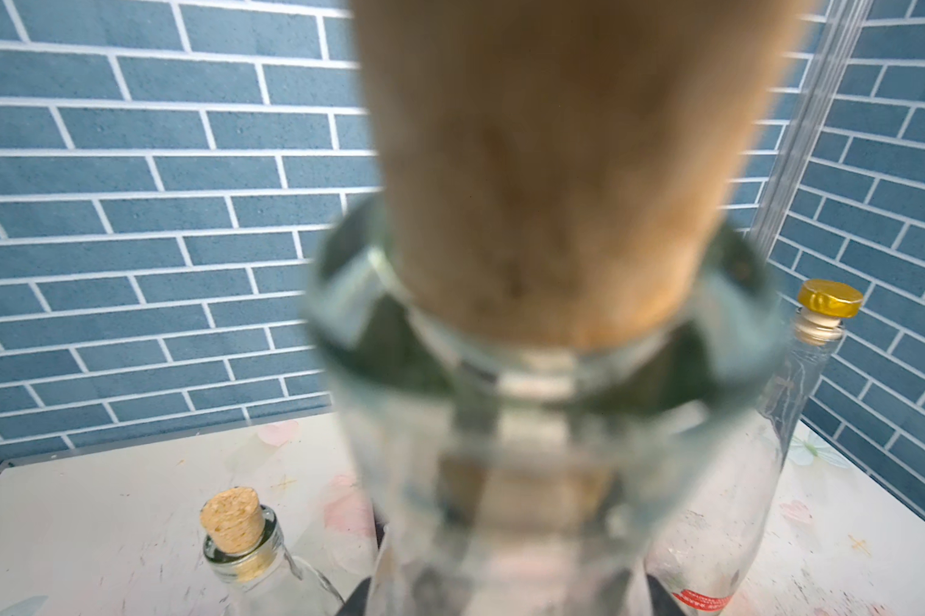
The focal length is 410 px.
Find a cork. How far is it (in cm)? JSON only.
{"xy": [230, 513], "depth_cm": 17.9}
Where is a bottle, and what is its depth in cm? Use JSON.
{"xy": [283, 600], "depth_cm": 20.7}
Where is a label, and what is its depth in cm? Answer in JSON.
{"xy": [702, 602], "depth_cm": 34.3}
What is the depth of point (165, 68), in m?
0.398
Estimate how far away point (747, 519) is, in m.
0.300
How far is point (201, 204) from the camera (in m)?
0.466
